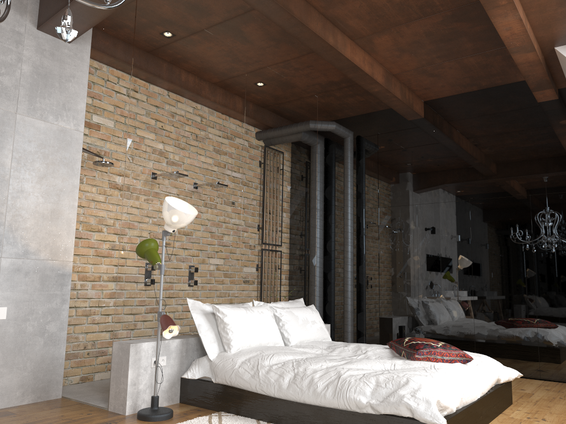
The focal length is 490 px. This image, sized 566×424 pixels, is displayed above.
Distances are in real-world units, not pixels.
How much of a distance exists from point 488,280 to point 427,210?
43.7 inches

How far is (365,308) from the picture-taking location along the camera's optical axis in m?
6.53

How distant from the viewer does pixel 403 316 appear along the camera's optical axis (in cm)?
620

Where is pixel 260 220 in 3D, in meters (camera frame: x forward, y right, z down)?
(5.20, -0.24, 0.09)

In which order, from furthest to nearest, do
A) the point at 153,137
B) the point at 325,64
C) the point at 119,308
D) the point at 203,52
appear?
the point at 325,64
the point at 203,52
the point at 153,137
the point at 119,308

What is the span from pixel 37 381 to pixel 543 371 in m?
4.90

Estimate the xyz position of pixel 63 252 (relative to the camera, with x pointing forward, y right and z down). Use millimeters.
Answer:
(4074, -1826, 333)

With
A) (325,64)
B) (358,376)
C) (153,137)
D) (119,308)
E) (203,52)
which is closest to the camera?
(358,376)

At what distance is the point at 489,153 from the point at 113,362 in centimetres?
469

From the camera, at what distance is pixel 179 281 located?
167 inches

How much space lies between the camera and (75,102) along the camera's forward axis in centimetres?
426

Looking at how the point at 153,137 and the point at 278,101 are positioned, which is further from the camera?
the point at 278,101

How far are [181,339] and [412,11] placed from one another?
3449 millimetres

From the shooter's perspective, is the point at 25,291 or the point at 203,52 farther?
the point at 203,52

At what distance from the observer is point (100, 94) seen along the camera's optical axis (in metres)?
4.97

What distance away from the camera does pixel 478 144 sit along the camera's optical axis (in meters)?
5.94

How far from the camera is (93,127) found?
4.86 m

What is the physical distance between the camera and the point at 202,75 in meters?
4.65

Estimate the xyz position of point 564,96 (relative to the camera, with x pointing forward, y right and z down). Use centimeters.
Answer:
(545, 313, -129)

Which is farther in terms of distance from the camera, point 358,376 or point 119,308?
point 119,308

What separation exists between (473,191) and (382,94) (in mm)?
1610

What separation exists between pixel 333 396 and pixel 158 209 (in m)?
2.08

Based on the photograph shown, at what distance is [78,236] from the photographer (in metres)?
4.65
